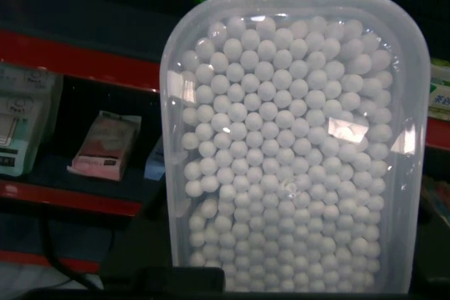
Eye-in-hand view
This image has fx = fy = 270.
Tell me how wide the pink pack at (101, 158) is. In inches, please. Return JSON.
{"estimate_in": 4.9}
